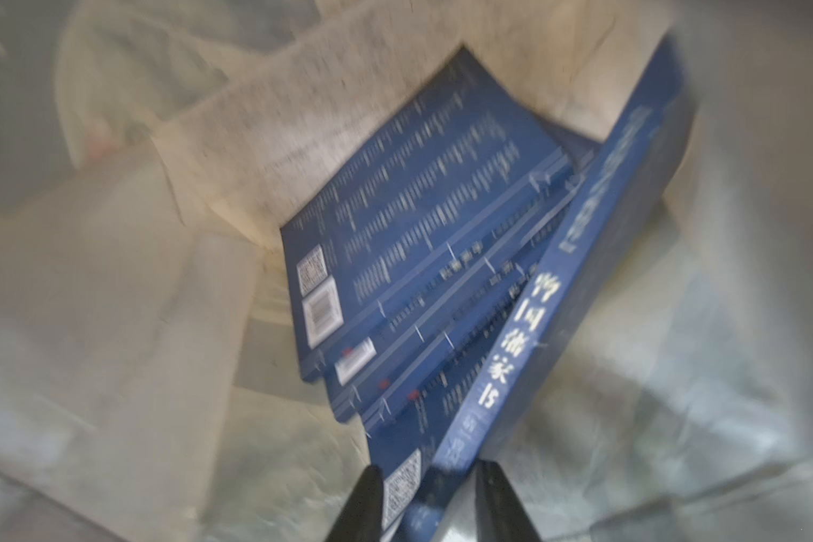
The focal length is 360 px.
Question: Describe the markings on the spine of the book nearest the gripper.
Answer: It has large, pale Chinese-style characters running along a blue background.

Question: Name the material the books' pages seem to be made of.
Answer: Paper

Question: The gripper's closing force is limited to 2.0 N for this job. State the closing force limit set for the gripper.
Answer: The closing force limit is 2.0 N.

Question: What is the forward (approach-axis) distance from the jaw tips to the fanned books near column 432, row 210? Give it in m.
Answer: Roughly 0.108 metres ahead of the tips.

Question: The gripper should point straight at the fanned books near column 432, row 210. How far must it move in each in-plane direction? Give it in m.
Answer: Adjust 0.001 metres to the left and 0.031 metres up.

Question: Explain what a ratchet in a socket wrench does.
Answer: It lets the handle swing back freely while turning the fastener in only one direction.

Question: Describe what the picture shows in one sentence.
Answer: Several dark blue books lie overlapping inside a pale, crinkled bag or liner, with one more book standing on edge near the dark gripper tips.

